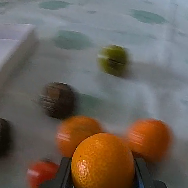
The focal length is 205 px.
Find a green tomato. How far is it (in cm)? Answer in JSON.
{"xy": [113, 58], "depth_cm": 22.5}
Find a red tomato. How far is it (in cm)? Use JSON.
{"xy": [41, 174], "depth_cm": 15.2}
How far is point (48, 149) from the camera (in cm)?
19.4
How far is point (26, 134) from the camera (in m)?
0.20
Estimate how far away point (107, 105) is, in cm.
22.1
